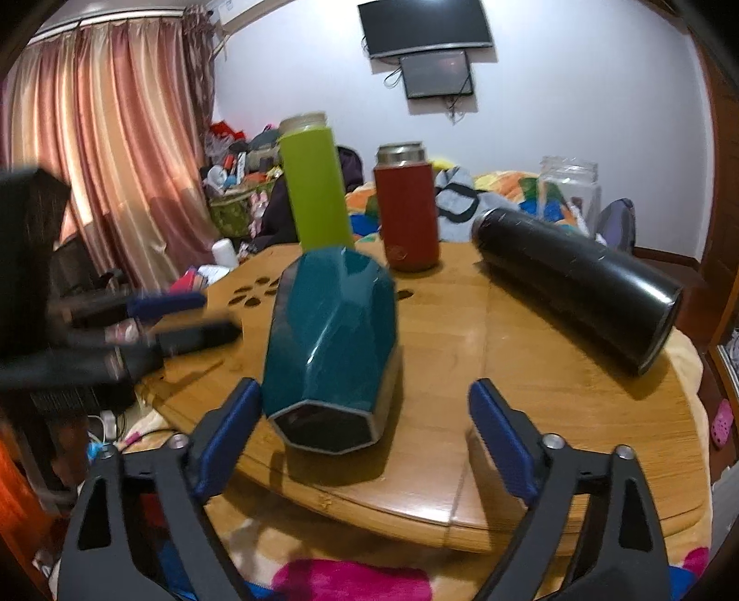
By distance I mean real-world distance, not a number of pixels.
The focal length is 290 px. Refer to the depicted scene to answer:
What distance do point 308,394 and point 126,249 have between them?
6.153 feet

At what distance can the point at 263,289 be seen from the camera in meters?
0.316

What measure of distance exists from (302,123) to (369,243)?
0.632 ft

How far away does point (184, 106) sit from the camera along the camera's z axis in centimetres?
145.3

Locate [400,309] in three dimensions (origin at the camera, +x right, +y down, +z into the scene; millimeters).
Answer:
(30, 2, 230)

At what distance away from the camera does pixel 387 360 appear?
0.122 meters

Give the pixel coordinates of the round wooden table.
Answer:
(534,413)

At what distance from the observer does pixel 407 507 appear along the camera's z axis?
97 millimetres

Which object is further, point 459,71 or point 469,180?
point 459,71

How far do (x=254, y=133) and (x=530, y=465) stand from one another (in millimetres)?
2449

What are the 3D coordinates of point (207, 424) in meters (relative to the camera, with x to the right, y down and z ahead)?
(-0.050, 0.038, 0.076)

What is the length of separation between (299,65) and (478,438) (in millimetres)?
2236

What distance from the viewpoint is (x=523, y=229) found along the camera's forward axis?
203 mm

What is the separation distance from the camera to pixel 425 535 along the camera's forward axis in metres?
0.085

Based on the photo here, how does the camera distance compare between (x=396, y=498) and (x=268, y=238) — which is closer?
(x=396, y=498)

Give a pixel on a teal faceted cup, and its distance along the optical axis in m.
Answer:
[330, 342], 0.106 m

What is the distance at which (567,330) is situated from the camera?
0.557ft

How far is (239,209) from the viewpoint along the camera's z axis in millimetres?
1720

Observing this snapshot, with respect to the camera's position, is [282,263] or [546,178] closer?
[546,178]
